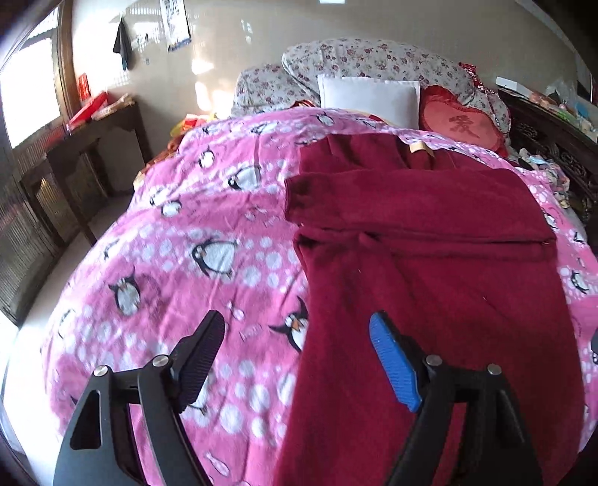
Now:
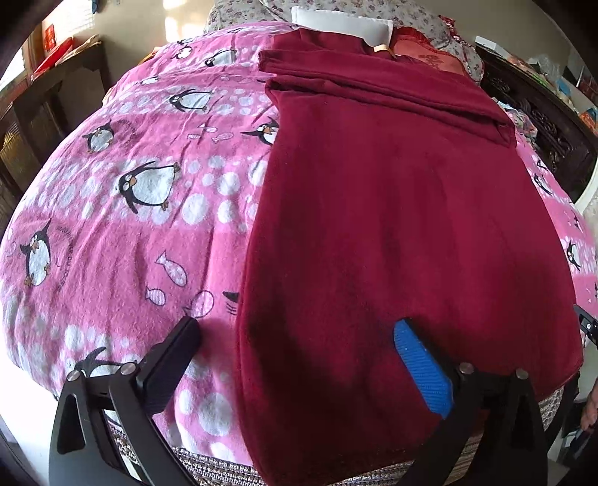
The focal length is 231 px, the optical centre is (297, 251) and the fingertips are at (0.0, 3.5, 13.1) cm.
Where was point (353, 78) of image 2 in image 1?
[389, 224]
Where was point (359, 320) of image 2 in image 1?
out of view
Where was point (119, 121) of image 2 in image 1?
[143, 275]
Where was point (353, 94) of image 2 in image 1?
[389, 245]
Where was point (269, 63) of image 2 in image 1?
[296, 211]
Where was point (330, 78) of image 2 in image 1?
[364, 229]
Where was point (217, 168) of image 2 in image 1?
[248, 377]
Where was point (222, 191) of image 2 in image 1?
[254, 407]
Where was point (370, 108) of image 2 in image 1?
[408, 268]
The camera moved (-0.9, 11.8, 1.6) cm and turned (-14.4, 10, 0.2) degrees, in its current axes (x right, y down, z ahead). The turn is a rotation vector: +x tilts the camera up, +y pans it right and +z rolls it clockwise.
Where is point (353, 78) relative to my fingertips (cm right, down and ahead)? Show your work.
In image 1: (389, 224)
Lens distortion: too large to triangulate
Depth by eye ≈ 21.2 cm
Right of the camera ≈ 6.7 cm
Down from the camera ≈ -20.6 cm
Offset = (right, down, depth) - fingertips = (6.7, -20.6, 21.2) - (0.0, 3.5, 13.1) = (6.7, -24.1, 8.1) cm
Between the fingers? no
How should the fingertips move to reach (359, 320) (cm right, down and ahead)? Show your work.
In image 1: out of view, so can't triangulate
Depth by eye ≈ 10.4 cm
Right of the camera ≈ 3.0 cm
Down from the camera ≈ 3.3 cm
Offset = (right, down, depth) - fingertips = (3.0, 3.3, 10.4) - (0.0, 3.5, 13.1) = (3.0, -0.2, -2.7) cm
Between the fingers? maybe
